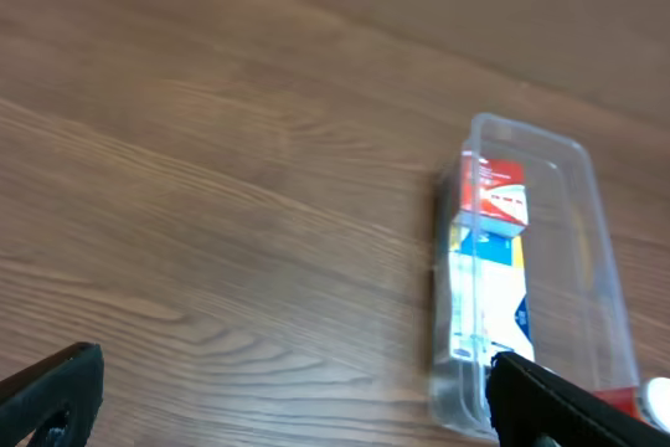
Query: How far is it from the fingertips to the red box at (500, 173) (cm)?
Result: Approximately 41.9 cm.
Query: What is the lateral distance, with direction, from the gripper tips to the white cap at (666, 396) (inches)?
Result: Right: 9.5 in.
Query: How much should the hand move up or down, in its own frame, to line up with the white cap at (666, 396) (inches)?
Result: Down: 5.6 in.
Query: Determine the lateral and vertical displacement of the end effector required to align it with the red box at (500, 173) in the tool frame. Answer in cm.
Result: Right: 22.5 cm, down: 7.0 cm.
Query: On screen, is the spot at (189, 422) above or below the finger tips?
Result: Below.
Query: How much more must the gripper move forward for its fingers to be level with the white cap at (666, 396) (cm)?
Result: Approximately 11.4 cm.
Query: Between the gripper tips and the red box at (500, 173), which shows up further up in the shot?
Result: The red box at (500, 173).
